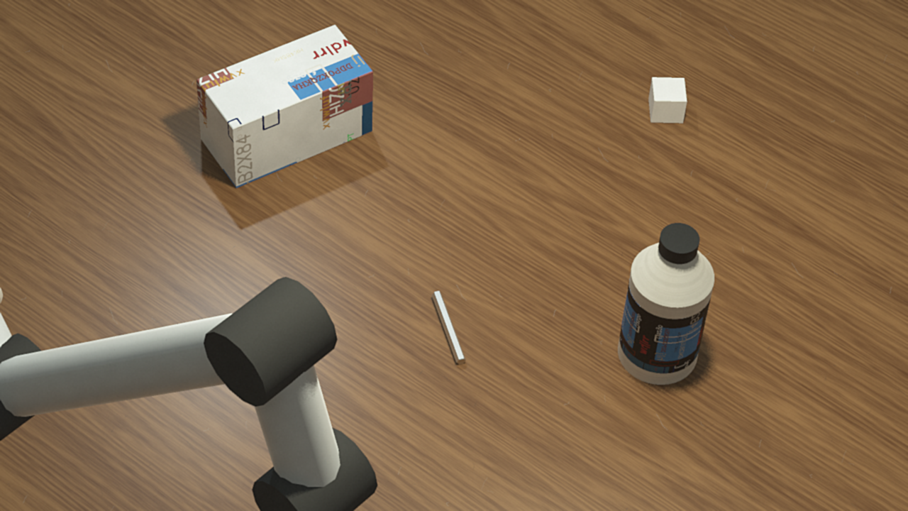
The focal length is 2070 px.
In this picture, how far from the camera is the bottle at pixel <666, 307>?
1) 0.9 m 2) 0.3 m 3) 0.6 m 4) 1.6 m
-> 4
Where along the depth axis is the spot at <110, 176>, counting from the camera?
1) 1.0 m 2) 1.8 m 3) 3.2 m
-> 2
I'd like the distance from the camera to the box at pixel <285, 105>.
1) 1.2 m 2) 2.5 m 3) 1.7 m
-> 3
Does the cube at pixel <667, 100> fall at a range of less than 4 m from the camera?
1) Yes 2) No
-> 1
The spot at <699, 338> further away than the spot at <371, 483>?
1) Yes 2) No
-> 1
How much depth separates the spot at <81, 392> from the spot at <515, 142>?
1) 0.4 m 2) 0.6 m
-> 1
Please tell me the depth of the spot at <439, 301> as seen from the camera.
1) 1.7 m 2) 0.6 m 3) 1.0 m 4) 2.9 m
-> 1
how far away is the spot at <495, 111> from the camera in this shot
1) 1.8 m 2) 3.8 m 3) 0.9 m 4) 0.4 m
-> 1
